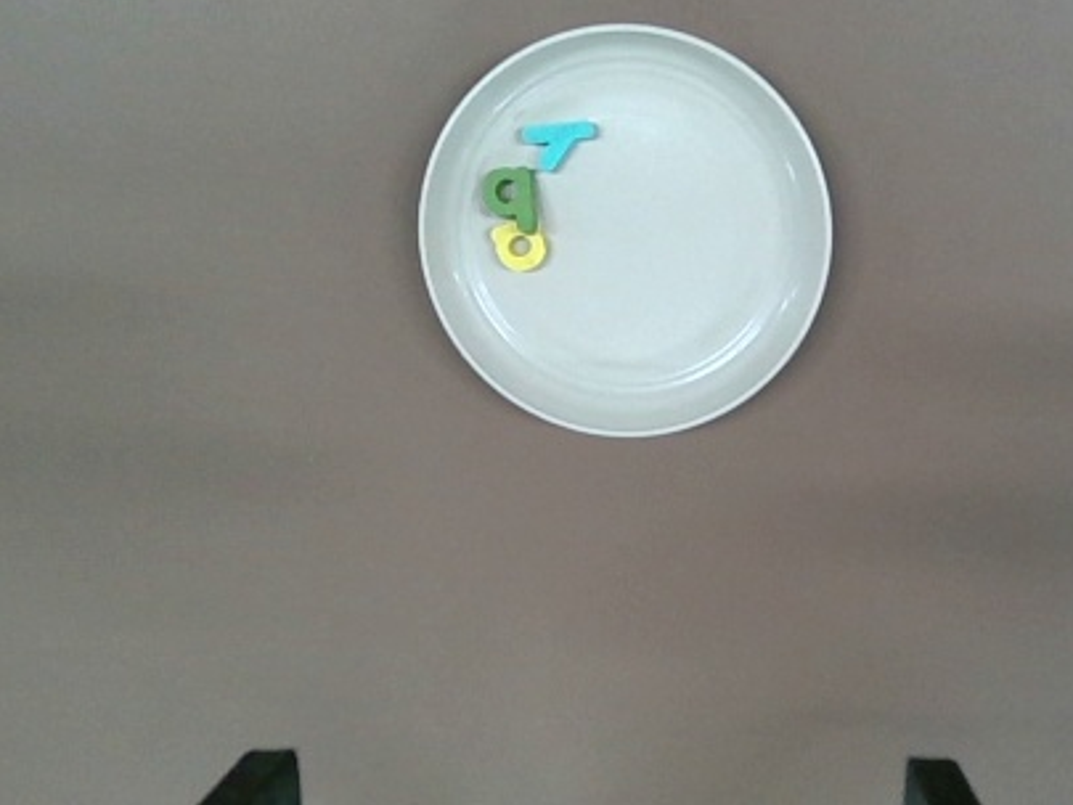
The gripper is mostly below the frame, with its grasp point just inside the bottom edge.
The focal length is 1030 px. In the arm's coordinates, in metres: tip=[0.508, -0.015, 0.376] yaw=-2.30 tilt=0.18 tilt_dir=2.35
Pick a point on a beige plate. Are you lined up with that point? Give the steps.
Beige plate: at (700, 274)
Going straight down, the gripper lands at: (657, 308)
Offset right in the image ≈ 0.022 m
Offset up in the image ≈ 0.018 m
Image right, in the arm's axes = (cos(yaw), sin(yaw)) = (cos(-2.30), sin(-2.30)) = (-0.666, -0.746)
Image up, in the arm's axes = (-sin(yaw), cos(yaw)) = (0.746, -0.666)
Move = offset right · image right + offset up · image up = 0.022 · (-0.666, -0.746) + 0.018 · (0.746, -0.666) = (-0.001, -0.028) m
Goal = tip + move = (0.508, -0.015) + (-0.001, -0.028) = (0.507, -0.043) m
Distance to move = √((-0.001)² + (-0.028)²) = 0.028 m
Lined up (within 0.02 m)? 0.028 ≥ 0.02, so no
